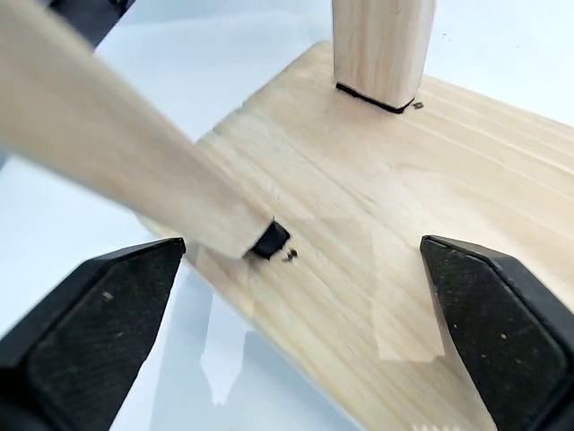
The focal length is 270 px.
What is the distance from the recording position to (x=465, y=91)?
5.19 inches

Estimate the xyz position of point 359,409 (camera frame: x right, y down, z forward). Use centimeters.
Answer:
(1.8, 5.4, 8.1)

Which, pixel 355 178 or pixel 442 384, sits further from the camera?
pixel 355 178

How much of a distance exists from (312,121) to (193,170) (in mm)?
88

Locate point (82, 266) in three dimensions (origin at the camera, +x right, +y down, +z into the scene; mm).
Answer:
(-50, 9, 63)

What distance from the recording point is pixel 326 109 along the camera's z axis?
0.141 meters

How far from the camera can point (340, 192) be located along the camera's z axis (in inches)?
4.53

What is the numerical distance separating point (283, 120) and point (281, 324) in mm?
100

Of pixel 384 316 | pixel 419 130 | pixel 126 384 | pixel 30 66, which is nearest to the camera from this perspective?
pixel 30 66

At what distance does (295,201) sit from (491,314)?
0.251 ft

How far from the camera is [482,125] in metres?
0.121

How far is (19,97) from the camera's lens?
45 mm

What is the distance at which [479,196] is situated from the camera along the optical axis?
0.349ft

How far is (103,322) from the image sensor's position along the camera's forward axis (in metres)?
0.061

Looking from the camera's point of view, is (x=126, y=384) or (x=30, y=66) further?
(x=126, y=384)

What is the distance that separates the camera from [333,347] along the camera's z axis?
8.8 centimetres

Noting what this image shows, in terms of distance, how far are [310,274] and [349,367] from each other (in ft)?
0.106

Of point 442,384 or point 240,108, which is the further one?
point 240,108

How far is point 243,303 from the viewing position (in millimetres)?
98

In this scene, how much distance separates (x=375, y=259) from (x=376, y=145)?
0.185ft

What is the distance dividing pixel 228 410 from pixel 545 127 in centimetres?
18.7

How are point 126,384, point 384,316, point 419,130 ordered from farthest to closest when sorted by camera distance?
point 419,130, point 384,316, point 126,384

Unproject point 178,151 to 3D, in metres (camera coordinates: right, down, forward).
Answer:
(-0.028, -0.018, 0.062)
